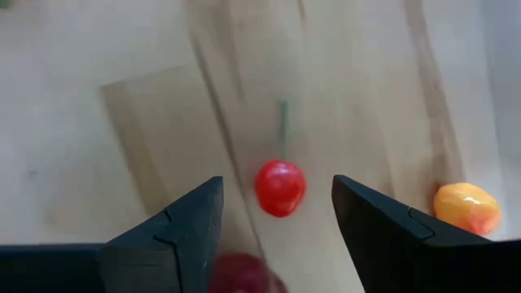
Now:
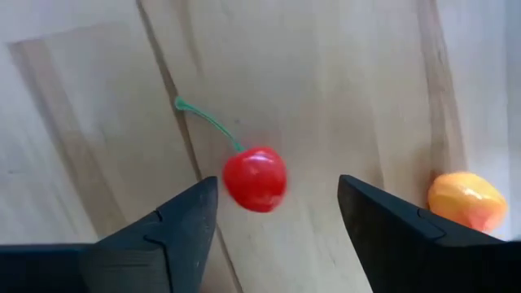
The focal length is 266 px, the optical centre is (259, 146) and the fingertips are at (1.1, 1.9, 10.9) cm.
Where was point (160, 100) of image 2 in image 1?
[210, 125]
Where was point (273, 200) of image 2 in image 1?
[292, 207]
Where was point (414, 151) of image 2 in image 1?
[419, 165]
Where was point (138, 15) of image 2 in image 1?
[196, 59]
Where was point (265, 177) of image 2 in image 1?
[285, 187]
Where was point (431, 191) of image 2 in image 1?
[436, 199]
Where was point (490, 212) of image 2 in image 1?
[487, 215]
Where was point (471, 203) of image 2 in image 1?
[471, 208]
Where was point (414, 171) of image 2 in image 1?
[420, 182]
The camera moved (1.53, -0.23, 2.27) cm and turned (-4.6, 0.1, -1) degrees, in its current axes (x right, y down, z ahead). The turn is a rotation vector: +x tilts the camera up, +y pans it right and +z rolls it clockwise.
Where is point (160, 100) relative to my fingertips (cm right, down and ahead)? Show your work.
Same point in image 1: (210, 125)
Lens distortion: small
With the camera's turn undone = (210, 125) rotated by (4.6, -0.1, 1) degrees = (210, 102)
Parallax in x = 210 − 160 = 50 px
Pixels from centre = 210 − 259 = -49 px
Depth = (focal length × move right − pixels from centre × move ahead) ÷ parallax = (266 × 1.53 − (-49) × 2.27) ÷ 50 = (406.98 − (-111.23)) ÷ 50 = 518.21 ÷ 50 = 10.4 cm
Right of the camera = (x − centre x) × depth ÷ focal length = (160 − 259) × 10.4 ÷ 266 = -3.9 cm
Down from the camera = (y − centre y) × depth ÷ focal length = (100 − 146) × 10.4 ÷ 266 = -1.8 cm
From the fingertips = (right, down, depth) − fingertips = (-3.9, -1.8, 10.4) − (1.1, 1.9, 10.9) = (-5.0, -3.7, -0.5) cm
Is that point where the fingertips would close? no
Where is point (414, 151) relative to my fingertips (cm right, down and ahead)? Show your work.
Same point in image 1: (419, 165)
Lens distortion: small
With the camera's turn undone = (419, 165) rotated by (4.6, -0.1, 1) degrees = (418, 146)
Parallax in y = 146 − 151 = -5 px, too small to triangulate
Depth by eye ≈ 14.0 cm
Right of the camera = (x − centre x) × depth ÷ focal length = (414 − 259) × 14.0 ÷ 266 = 8.2 cm
Down from the camera = (y − centre y) × depth ÷ focal length = (151 − 146) × 14.0 ÷ 266 = 0.3 cm
From the fingertips = (right, down, depth) − fingertips = (8.2, 0.3, 14.0) − (1.1, 1.9, 10.9) = (7.1, -1.6, 3.1) cm
Is that point where the fingertips would close? no
